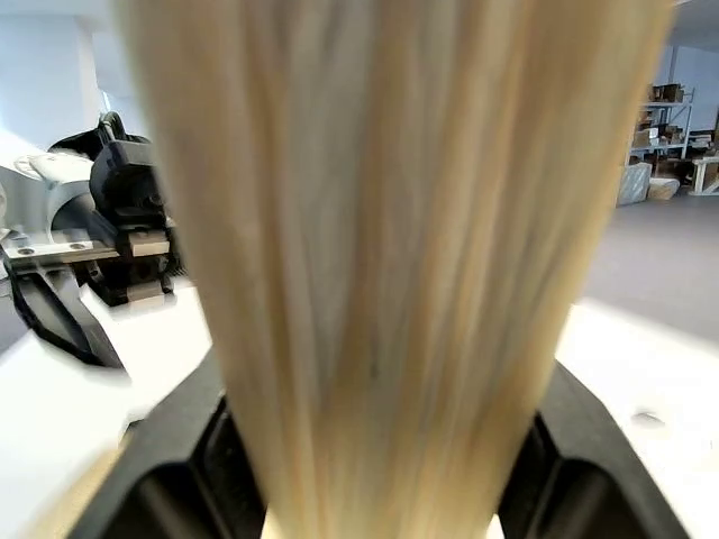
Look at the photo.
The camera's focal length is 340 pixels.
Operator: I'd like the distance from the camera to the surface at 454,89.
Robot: 4.2 cm.
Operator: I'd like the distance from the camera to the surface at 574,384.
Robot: 6.3 cm.
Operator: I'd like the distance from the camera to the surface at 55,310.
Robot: 15.5 cm.
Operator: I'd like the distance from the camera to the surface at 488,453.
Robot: 6.0 cm.
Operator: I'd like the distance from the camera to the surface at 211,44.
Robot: 4.0 cm.
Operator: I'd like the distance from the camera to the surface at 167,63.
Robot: 4.1 cm.
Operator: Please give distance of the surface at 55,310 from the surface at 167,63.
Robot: 16.9 cm.
